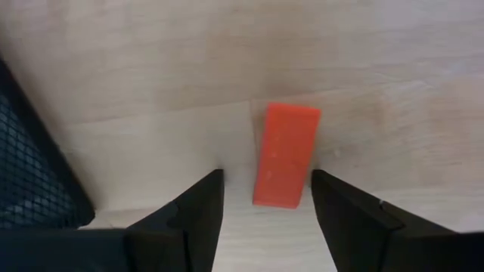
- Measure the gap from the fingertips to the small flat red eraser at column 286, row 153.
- 0.025 m from the fingertips.
